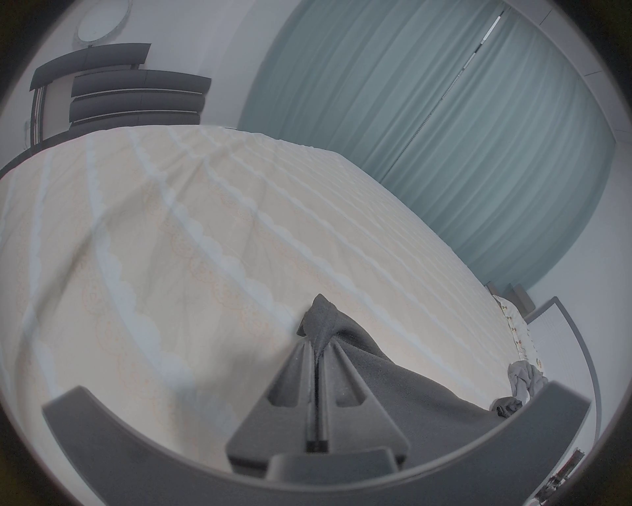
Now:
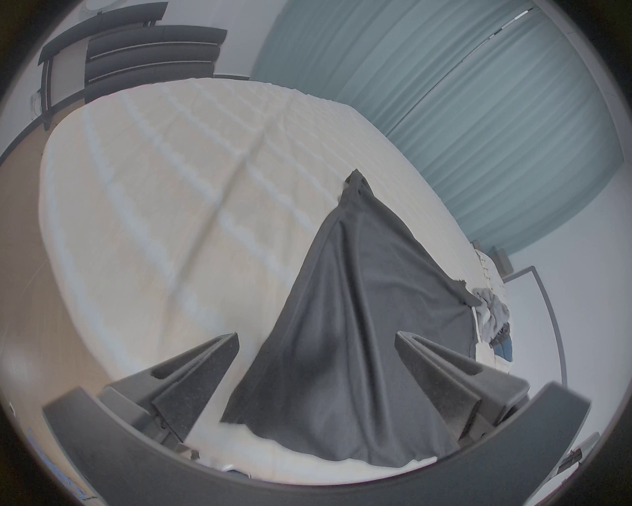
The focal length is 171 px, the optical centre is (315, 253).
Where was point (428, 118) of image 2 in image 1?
[424, 155]
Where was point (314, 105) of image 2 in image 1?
[282, 151]
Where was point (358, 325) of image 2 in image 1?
out of view
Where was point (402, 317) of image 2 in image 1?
out of view
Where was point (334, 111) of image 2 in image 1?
[312, 157]
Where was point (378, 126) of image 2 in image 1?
[370, 172]
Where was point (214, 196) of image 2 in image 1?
out of view
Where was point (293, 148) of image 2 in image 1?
[160, 253]
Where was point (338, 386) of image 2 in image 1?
out of view
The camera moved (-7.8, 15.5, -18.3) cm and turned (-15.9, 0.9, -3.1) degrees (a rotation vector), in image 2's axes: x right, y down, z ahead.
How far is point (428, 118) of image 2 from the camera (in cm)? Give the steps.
In image 1: (424, 155)
Lens distortion: too large to triangulate
Estimated depth ≈ 94.4 cm
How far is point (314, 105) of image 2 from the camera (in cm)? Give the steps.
In image 1: (282, 151)
Lens distortion: too large to triangulate
Estimated depth ≈ 51.7 cm
